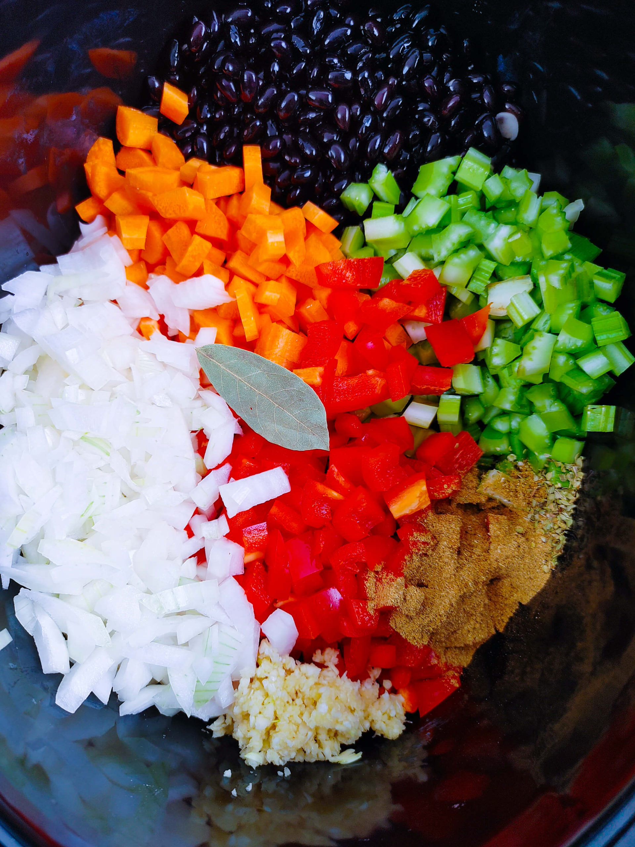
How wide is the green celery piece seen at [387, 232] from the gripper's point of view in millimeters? 15
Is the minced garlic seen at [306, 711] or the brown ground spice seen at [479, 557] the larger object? brown ground spice
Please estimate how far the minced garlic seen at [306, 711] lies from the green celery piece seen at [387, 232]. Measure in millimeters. 186
